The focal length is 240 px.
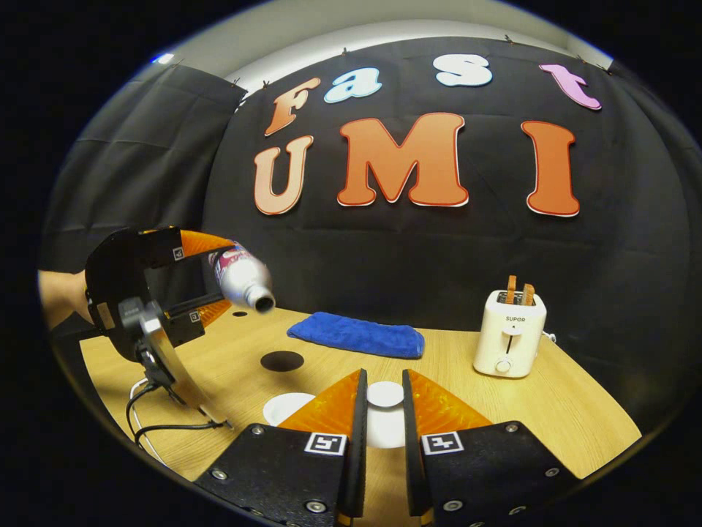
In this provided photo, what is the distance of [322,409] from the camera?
9.5 cm

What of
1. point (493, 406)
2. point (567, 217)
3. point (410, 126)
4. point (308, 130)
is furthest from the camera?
point (308, 130)

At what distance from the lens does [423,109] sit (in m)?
0.502

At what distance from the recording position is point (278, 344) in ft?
1.726

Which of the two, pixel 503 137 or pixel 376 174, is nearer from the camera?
pixel 503 137

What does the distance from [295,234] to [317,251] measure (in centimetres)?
10.7

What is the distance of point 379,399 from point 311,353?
1.364ft

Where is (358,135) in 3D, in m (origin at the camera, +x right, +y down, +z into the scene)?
(0.009, -0.434, 0.599)

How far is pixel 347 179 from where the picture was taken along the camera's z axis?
62.7 cm

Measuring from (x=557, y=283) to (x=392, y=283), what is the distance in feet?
1.424

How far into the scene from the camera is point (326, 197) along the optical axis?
2.187 feet

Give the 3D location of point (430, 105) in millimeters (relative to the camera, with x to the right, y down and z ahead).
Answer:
(203, -517, 489)

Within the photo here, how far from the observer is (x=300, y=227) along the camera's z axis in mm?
722

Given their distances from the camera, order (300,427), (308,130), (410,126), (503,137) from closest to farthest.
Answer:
(300,427) → (503,137) → (410,126) → (308,130)

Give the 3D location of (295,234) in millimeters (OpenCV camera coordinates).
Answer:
(-182, -105, 734)

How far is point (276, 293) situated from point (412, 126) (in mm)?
739

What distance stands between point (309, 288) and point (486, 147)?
67.7cm

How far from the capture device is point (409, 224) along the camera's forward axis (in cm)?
56.3

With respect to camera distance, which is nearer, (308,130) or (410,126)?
(410,126)

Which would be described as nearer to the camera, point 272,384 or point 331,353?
point 272,384

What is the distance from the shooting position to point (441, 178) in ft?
1.634

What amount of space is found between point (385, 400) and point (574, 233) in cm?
56.4

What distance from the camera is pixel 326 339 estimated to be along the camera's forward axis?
53.6 cm
